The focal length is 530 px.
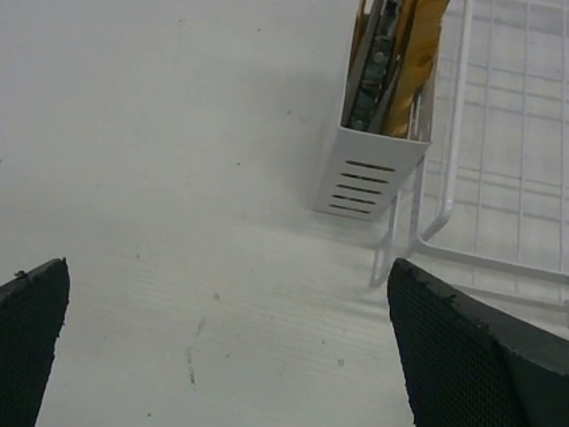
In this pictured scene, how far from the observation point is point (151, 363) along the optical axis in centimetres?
33.7

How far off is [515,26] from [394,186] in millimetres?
238

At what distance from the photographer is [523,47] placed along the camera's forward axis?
0.449 metres

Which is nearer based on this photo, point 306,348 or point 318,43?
point 306,348

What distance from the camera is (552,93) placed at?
0.434 m

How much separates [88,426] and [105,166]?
18.1cm

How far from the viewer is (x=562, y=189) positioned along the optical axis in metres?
0.402

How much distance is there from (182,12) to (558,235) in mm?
343

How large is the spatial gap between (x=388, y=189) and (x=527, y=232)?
0.133 metres

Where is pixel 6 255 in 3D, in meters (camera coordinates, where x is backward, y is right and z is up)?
(-0.355, -0.195, -0.029)

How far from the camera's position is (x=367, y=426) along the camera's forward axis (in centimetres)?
33.4

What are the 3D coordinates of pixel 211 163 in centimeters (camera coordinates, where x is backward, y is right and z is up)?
(-39.1, -5.5, 3.7)

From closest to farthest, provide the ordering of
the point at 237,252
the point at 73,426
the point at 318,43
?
1. the point at 73,426
2. the point at 237,252
3. the point at 318,43

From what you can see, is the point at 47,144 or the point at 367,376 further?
the point at 47,144

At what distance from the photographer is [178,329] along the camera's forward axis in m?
0.346

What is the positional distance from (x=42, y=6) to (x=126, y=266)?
24.6 centimetres

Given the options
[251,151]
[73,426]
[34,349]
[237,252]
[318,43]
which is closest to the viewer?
[34,349]

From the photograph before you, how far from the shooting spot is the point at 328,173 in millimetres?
320

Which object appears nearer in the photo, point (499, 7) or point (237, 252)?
point (237, 252)

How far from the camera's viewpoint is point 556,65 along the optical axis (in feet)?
1.459

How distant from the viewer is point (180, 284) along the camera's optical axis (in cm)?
35.7

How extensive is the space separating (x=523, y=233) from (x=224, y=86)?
0.250 metres

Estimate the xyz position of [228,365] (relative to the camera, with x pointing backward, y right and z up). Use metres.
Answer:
(-0.340, -0.037, -0.099)
